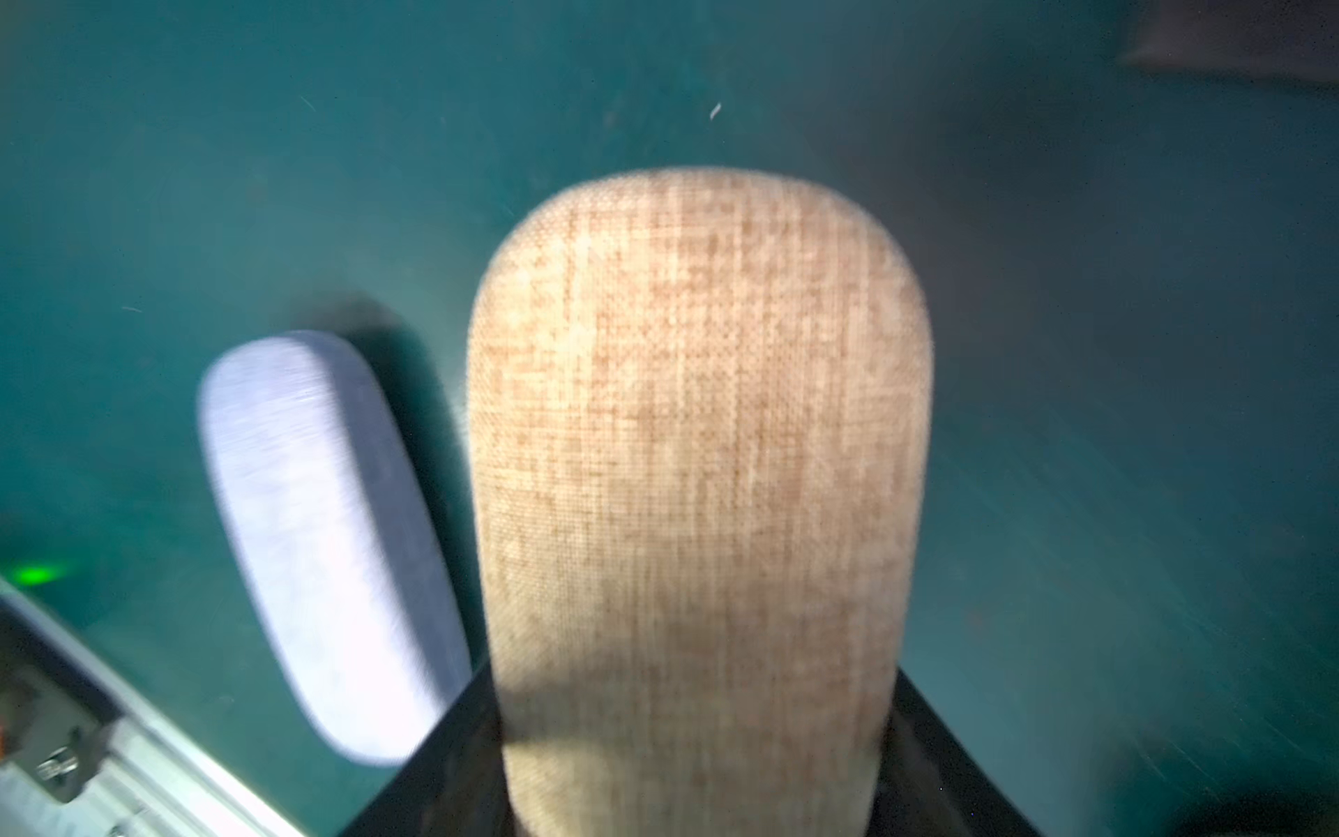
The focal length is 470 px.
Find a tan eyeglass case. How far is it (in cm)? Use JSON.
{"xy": [696, 471], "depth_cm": 5.8}
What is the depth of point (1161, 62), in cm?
13.3
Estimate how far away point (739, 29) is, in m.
0.15
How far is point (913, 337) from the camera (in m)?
0.06
